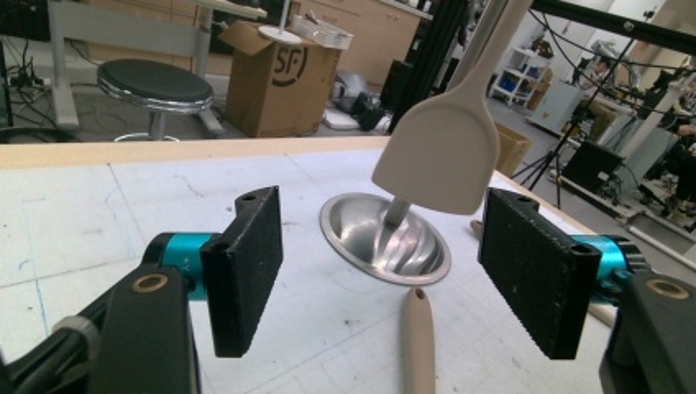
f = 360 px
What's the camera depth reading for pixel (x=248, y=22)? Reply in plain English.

Roughly 172 cm.

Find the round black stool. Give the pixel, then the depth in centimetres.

(x=155, y=84), 105 cm

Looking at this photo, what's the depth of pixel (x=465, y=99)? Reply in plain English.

It's about 27 cm away.

